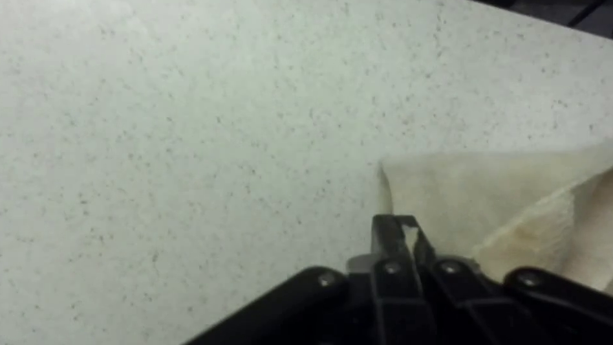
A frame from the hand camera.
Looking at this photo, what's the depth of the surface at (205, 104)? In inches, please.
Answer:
It's about 10.0 inches away.
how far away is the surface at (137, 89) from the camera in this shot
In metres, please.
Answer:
Its depth is about 0.258 metres.
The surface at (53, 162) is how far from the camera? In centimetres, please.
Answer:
The surface at (53, 162) sits about 26.0 centimetres away.
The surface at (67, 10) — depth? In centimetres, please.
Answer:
The surface at (67, 10) sits about 26.3 centimetres away.
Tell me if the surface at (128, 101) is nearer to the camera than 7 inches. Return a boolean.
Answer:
false
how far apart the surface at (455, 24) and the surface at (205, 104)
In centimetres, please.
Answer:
The distance is about 13.6 centimetres.
